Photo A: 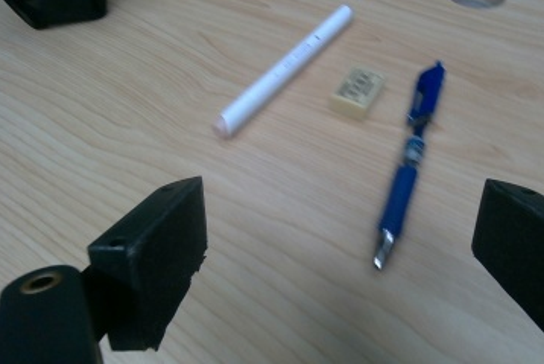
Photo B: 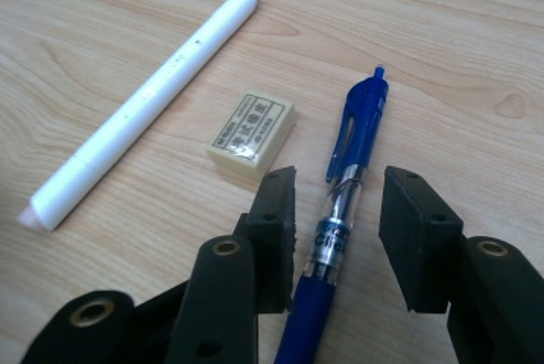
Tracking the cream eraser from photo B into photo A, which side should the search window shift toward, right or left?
right
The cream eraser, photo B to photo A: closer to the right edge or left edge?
right edge
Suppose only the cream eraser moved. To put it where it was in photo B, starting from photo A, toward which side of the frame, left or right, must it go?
left
